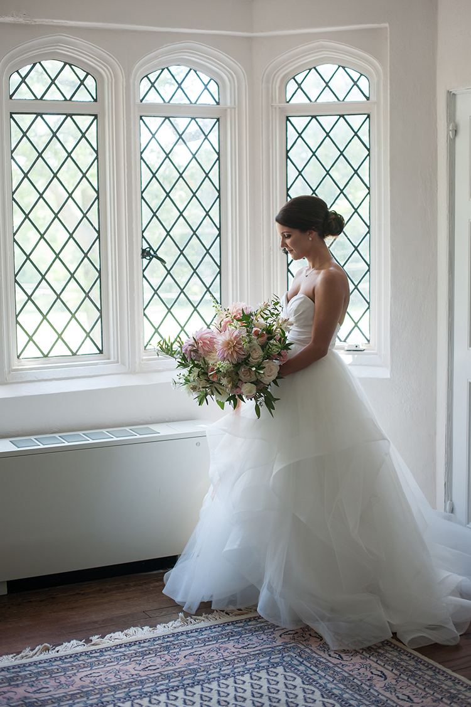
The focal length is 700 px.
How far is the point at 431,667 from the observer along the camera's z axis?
8.70ft

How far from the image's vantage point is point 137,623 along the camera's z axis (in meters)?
3.10

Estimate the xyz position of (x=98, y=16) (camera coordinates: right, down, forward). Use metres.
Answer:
(-0.74, -1.83, 3.77)

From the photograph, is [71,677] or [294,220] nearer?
[71,677]

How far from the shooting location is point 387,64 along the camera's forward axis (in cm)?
399

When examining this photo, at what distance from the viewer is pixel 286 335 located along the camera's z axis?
305 centimetres

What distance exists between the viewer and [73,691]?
2549mm

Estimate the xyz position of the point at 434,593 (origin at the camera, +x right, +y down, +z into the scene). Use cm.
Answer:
(84, 102, 295)

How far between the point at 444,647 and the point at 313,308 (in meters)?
1.53

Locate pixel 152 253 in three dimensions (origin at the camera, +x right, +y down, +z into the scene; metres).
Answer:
(-0.49, -0.59, 4.12)

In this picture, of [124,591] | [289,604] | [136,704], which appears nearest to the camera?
[136,704]

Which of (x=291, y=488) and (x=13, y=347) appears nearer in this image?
(x=291, y=488)

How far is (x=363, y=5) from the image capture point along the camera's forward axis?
3.89 metres

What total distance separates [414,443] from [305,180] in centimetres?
170

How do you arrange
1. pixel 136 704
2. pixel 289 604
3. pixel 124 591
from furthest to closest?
pixel 124 591, pixel 289 604, pixel 136 704

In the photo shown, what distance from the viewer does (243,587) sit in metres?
3.16

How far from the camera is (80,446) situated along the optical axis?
348 centimetres

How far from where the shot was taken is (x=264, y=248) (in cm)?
426

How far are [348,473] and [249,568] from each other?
2.00ft

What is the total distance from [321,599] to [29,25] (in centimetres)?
323

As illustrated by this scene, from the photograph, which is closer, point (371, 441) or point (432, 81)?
point (371, 441)

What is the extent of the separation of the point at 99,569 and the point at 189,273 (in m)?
1.78

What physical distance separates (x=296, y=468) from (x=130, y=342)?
1.46m
